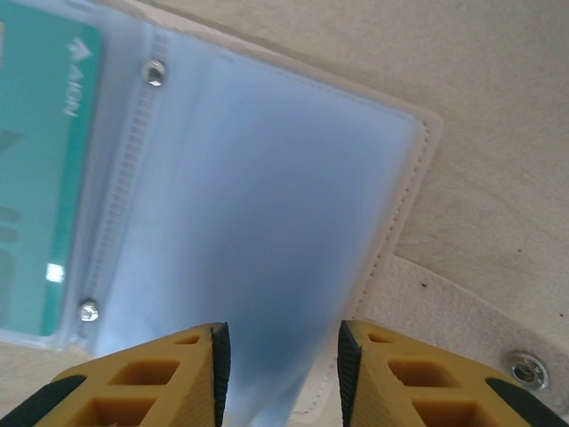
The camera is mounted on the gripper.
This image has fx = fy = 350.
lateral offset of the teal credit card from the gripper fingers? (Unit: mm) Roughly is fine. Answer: Left by 57 millimetres.
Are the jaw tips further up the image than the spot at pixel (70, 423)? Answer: Yes.
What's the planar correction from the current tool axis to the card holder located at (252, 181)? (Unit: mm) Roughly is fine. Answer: Left by 10 millimetres and up by 35 millimetres.
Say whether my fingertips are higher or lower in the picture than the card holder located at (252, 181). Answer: Lower.
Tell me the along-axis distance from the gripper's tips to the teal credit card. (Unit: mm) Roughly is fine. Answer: 23 millimetres.
